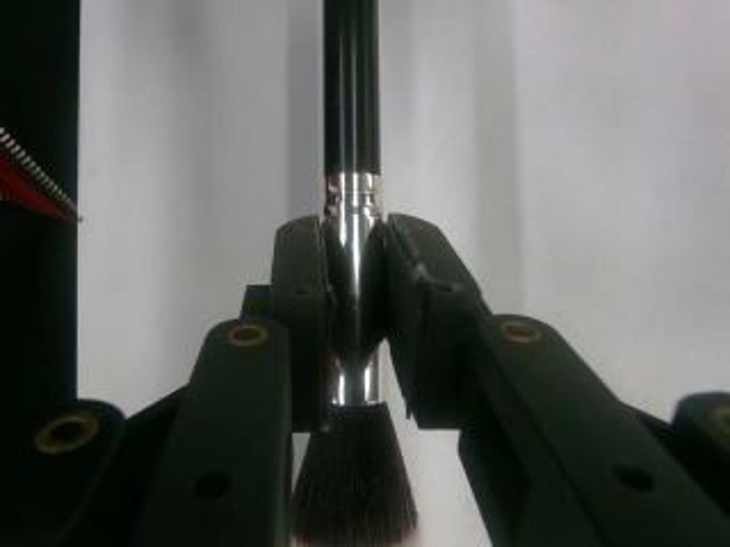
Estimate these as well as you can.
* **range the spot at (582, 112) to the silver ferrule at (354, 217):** 0.128 meters
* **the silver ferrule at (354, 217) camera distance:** 0.092 meters
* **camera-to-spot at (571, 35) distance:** 0.186 meters
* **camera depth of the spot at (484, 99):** 0.185 meters
